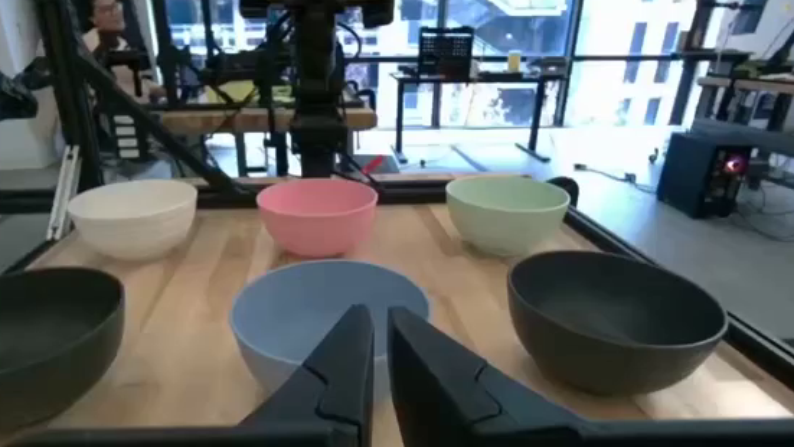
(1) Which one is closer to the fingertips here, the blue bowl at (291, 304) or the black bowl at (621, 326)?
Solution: blue bowl
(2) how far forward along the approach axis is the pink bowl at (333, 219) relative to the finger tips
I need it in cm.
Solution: 41
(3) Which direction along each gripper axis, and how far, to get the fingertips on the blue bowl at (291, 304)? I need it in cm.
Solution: 6 left, 13 down, 26 forward
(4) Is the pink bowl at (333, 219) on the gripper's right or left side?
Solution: left
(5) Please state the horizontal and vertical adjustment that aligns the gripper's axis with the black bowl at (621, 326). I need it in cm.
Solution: 23 right, 15 down
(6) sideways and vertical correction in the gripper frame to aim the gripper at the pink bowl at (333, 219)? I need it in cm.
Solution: 2 left, 10 down
